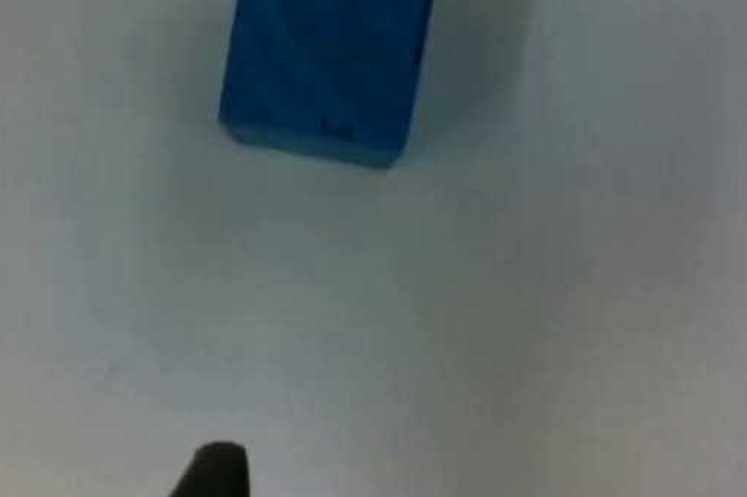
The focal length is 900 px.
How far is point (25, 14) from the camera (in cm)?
28.2
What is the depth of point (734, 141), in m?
0.28
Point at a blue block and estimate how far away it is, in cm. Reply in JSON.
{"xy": [327, 42], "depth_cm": 22.5}
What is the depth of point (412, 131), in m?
0.28
